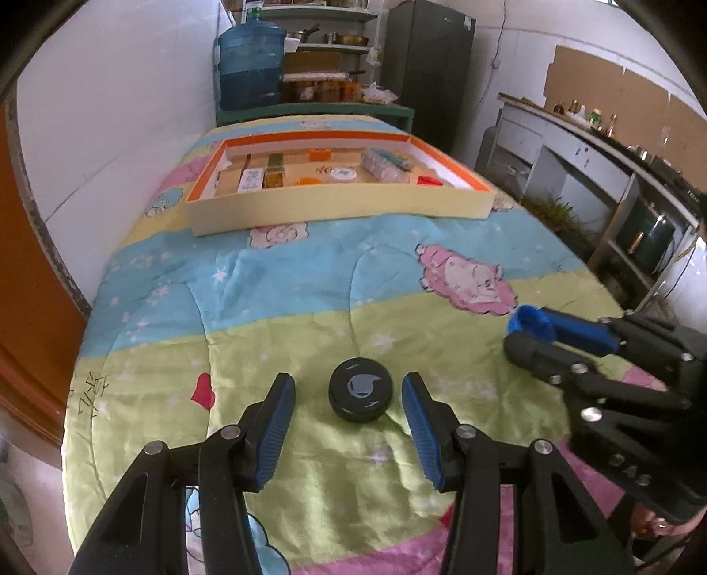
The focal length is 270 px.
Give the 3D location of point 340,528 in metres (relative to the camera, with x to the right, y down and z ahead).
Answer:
(-0.004, 0.089, 0.084)

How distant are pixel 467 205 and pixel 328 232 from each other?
0.148m

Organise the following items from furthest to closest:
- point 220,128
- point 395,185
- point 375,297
point 220,128 > point 395,185 > point 375,297

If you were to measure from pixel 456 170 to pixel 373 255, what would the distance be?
0.206 m

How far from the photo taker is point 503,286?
0.188 meters

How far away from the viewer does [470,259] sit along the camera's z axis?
0.206 meters

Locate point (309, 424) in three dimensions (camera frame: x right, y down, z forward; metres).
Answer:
(-0.018, 0.052, 0.114)

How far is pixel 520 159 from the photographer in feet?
3.704

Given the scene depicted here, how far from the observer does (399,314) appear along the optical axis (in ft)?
0.530

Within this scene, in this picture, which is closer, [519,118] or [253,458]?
[253,458]

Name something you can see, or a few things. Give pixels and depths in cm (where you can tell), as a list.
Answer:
- shallow orange-rimmed box (335, 207): 21.7 cm
- cartoon-print quilt (283, 301): 15.9 cm
- white wall (110, 132)
- black round lid (360, 396): 11.4 cm

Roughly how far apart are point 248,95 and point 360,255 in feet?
3.363

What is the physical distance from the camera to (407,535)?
82 mm

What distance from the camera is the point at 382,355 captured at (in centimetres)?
14.1

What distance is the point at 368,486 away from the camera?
97 millimetres

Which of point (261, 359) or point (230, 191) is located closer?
point (261, 359)

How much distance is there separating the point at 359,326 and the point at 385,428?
0.195ft

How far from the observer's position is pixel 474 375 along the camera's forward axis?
136 millimetres
